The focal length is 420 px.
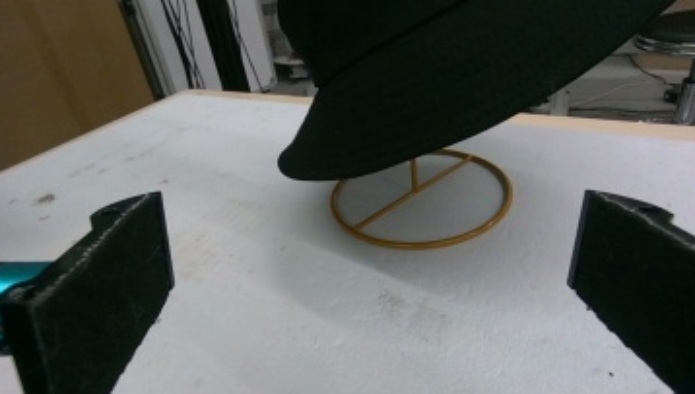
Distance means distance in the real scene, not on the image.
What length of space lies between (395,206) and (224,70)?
4.721ft

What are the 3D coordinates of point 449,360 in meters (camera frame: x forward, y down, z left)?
(0.236, 0.089, -0.055)

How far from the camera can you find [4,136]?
1.873 metres

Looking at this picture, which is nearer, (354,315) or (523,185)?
(354,315)

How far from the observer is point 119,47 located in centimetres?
205.4

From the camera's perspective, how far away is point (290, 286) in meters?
0.304

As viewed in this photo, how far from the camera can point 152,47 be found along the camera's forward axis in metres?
2.112

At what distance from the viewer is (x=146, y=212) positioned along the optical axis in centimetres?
7.9

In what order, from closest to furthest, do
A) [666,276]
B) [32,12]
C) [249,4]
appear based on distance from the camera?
1. [666,276]
2. [32,12]
3. [249,4]

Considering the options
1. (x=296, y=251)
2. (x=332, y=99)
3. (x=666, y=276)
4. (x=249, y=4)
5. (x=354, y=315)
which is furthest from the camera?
(x=249, y=4)

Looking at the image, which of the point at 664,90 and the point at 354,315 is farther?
the point at 664,90

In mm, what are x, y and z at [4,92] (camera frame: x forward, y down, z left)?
(1802, -477, 1560)

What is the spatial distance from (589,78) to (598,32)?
222.2cm

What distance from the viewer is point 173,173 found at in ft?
1.647

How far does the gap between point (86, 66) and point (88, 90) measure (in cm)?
11.3

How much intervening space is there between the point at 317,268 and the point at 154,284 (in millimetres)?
238

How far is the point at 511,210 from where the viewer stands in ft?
1.112

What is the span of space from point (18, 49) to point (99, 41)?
0.345 metres

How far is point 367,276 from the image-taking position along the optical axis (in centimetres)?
30.1

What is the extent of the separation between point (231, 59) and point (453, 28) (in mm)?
1523

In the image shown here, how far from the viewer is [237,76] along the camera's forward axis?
1.628m

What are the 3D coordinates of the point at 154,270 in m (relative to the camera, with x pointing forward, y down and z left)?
(0.081, 0.014, 0.038)
